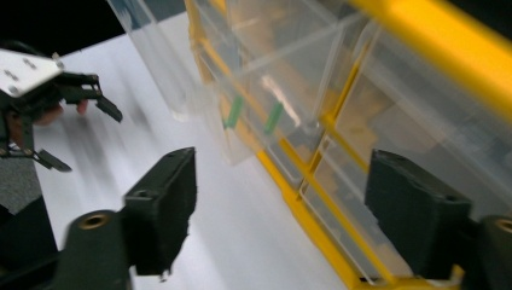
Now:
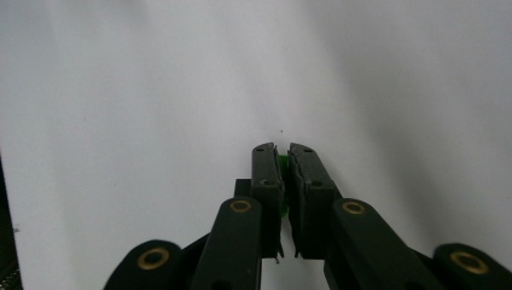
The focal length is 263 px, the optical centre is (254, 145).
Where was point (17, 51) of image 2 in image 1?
[67, 215]
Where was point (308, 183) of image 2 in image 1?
on the gripper
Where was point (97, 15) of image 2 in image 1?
[98, 196]
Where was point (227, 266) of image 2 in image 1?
on the gripper
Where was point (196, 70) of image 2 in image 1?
hidden
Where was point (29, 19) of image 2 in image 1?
[71, 201]
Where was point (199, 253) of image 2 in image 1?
on the gripper
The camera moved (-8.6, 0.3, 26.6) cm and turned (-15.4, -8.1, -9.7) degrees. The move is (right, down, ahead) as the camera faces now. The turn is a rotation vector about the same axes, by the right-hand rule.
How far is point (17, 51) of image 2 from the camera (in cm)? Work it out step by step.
In image 1: (67, 215)
Lens distortion: small
With the camera's turn undone = (67, 215) rotated by (15.4, 8.1, 9.7) degrees = (118, 114)
Parallax in x = 118 - 17 = 101 px
Pixels from centre = 118 - 254 = -136 px
Depth = (focal length × move right - pixels from centre × move ahead) / parallax = (263 × (-8.6) - (-136) × 26.6) / 101 = (-2261.8 - (-3617.6)) / 101 = 1355.8 / 101 = 13.4 cm
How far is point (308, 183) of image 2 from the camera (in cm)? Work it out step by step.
In image 1: it moves with the camera, so can't triangulate
Estimated depth ≈ 7.5 cm
